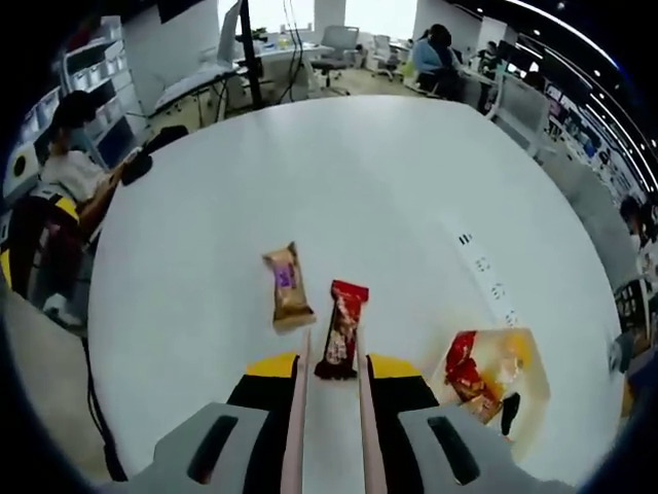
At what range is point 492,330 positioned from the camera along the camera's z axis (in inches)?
6.45

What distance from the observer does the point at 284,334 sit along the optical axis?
0.634ft

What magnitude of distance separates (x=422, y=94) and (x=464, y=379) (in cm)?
375.7

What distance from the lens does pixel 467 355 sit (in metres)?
0.162

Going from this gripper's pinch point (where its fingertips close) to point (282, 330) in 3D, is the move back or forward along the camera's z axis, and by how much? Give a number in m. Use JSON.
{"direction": "forward", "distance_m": 0.068}

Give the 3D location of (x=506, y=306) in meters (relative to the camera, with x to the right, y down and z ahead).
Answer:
(0.223, 0.066, 0.208)

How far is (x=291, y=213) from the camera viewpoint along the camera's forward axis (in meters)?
0.265

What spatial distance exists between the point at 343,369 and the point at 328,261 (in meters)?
0.113

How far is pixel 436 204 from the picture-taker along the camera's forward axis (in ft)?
0.931

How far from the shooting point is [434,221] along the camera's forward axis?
10.51 inches

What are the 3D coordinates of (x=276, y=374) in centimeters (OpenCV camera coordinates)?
(-2.3, 4.9, 7.8)

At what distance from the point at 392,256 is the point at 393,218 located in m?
0.056

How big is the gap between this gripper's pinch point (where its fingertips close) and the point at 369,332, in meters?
0.076

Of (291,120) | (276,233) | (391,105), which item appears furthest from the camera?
(391,105)

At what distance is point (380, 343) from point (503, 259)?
0.717 ft

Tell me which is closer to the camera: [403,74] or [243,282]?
[243,282]

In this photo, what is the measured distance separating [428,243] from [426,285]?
0.187 ft

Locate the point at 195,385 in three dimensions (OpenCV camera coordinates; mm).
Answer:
(-138, 132, 159)

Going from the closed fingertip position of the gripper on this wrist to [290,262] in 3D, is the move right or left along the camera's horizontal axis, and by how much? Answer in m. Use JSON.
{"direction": "left", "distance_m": 0.053}

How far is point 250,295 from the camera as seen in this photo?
0.691 ft

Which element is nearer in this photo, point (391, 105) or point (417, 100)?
point (391, 105)

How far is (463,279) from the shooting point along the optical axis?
227 millimetres

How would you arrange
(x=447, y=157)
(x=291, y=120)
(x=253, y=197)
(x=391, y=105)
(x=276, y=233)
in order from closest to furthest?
(x=276, y=233), (x=253, y=197), (x=447, y=157), (x=291, y=120), (x=391, y=105)

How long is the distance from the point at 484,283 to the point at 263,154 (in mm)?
384

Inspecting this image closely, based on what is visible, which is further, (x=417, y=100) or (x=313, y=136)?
(x=417, y=100)

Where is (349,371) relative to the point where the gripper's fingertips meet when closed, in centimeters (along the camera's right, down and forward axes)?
(0.3, 4.4, 4.0)

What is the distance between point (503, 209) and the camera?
0.962 ft
